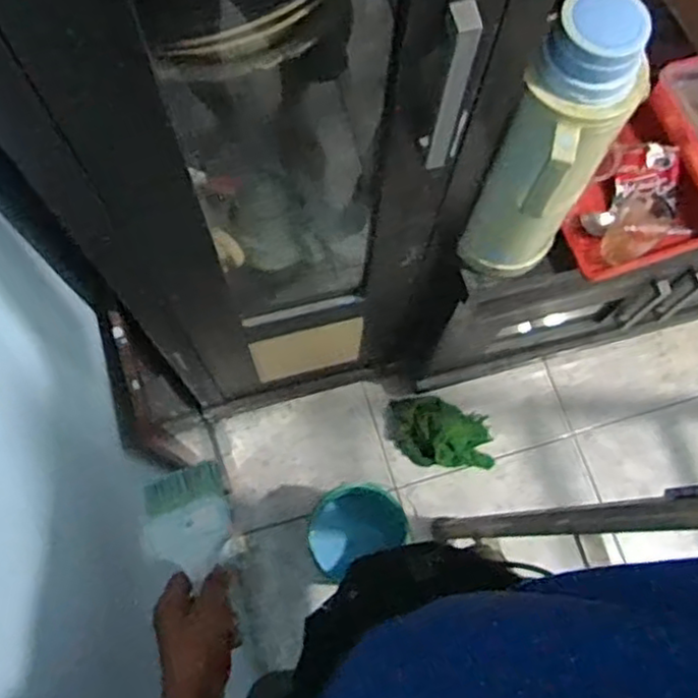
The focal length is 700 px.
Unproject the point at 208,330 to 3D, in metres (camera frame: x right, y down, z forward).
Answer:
(-0.205, -0.027, 1.016)

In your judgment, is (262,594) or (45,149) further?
(262,594)

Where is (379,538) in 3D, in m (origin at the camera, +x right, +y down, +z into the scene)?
(0.055, 0.350, 1.288)

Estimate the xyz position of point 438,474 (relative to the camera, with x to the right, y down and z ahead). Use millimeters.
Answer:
(187, 263, 1463)

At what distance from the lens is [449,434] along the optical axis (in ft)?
4.868

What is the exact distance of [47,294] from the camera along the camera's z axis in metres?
0.720

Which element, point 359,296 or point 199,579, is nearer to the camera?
point 199,579

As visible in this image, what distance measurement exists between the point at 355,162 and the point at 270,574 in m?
0.932

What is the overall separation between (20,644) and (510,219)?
2.182 feet

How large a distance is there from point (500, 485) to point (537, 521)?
0.420 m

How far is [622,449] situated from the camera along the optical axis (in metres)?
1.499

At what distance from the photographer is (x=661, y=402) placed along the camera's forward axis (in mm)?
1536

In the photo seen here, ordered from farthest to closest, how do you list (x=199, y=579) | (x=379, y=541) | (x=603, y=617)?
1. (x=379, y=541)
2. (x=199, y=579)
3. (x=603, y=617)

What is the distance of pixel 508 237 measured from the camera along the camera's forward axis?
878 mm

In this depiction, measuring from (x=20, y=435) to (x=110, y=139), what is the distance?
0.827 ft

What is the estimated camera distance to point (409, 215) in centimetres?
89.5

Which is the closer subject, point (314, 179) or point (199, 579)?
point (199, 579)

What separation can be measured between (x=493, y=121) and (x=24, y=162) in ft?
1.488

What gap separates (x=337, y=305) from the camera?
1.048 metres

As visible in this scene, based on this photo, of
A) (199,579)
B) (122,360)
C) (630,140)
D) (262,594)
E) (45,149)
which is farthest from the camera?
(262,594)

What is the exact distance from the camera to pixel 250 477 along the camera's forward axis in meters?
1.478

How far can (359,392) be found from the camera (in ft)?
5.039

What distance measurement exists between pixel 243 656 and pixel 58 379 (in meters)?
0.900
